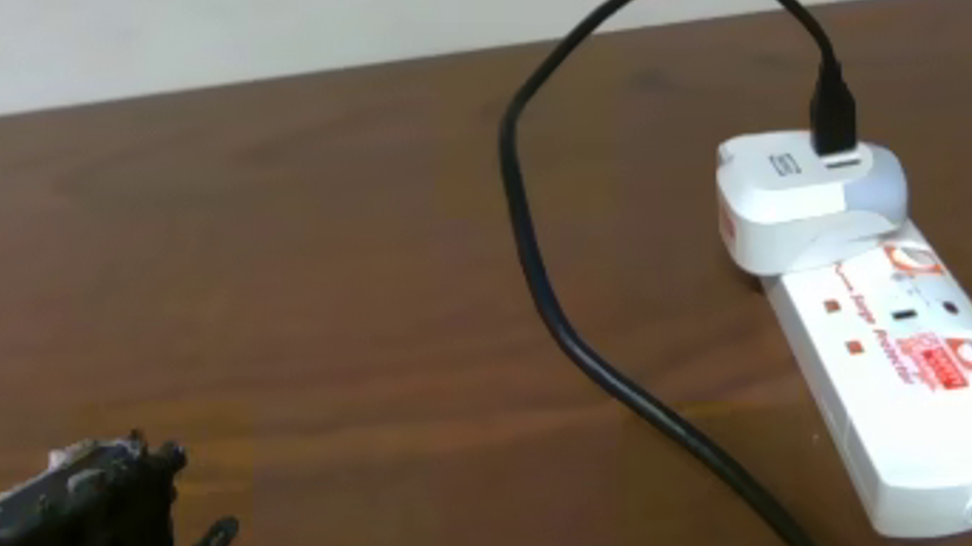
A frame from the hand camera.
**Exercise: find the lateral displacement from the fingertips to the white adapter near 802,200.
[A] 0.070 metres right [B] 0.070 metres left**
[A]

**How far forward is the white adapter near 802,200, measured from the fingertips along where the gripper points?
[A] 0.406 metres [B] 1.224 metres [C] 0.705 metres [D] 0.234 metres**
[D]

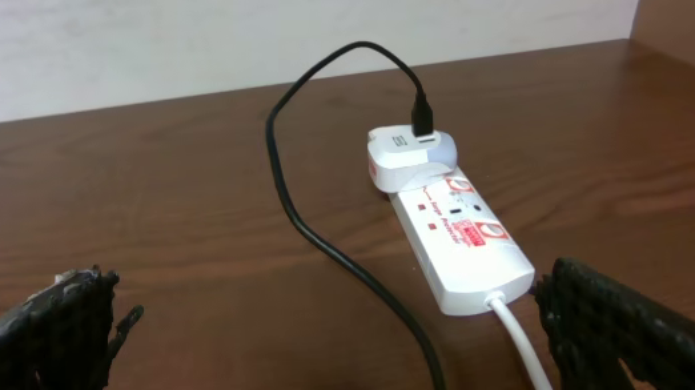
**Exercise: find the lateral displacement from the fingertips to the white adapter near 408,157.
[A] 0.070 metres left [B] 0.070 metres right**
[B]

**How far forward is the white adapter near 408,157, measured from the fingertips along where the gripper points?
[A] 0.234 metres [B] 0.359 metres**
[A]

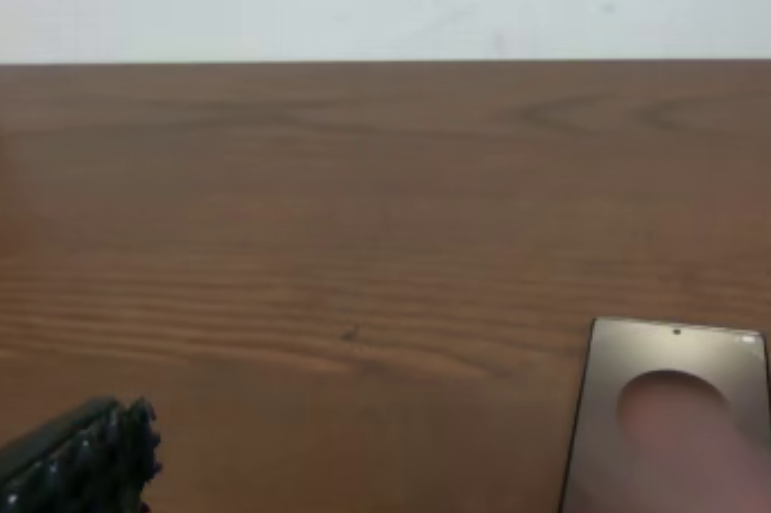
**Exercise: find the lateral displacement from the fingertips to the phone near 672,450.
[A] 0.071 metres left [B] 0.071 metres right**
[B]

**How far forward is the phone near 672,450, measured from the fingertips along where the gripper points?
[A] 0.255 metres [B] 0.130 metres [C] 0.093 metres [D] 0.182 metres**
[B]

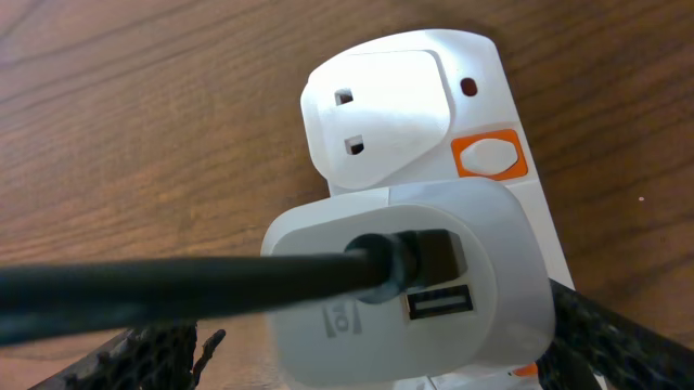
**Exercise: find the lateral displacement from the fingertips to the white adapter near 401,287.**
0.008 metres right

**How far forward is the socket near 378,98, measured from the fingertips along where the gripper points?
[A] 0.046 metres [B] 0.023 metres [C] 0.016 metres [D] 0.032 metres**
[A]

